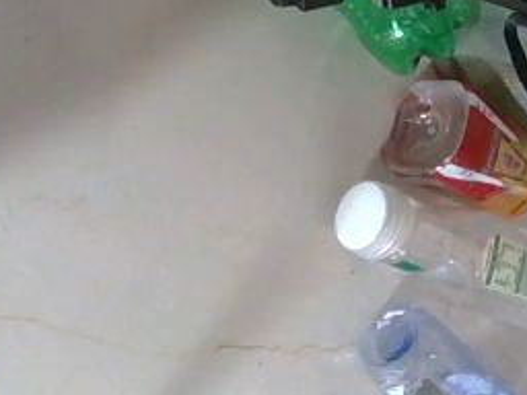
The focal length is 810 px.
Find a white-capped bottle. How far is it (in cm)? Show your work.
Pixel: (482, 256)
Edges: (439, 280), (467, 209)
Span in the image = √((467 - 439)² + (280 - 209)²) = 76 px
Physical span ≈ 4.3 cm
Distance = focal length · physical span / span in the image = 810 · 4.3 / 76 = 45.8 cm
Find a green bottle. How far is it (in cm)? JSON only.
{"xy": [404, 36], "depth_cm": 43.4}
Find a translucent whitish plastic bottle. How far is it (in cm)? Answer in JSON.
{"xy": [427, 371], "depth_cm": 43.2}
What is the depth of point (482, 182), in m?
0.46
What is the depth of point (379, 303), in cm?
47.6
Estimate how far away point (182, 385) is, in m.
0.39
